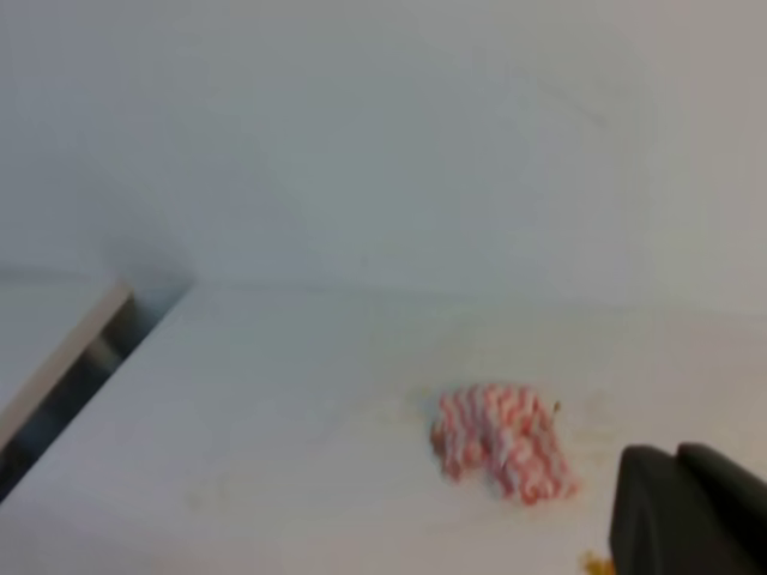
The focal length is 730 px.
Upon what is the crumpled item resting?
A pale, flat surface

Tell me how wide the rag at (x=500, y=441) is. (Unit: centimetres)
9 centimeters

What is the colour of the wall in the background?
Pale grey or off-white

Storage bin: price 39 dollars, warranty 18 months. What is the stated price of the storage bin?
The stated price of the storage bin is 39 dollars.

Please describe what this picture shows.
A blurry view of a pale surface against a plain light wall, with a crumpled red-and-white item lying on the surface, a dark object at the lower right and a gap with a light-coloured edge at the left.

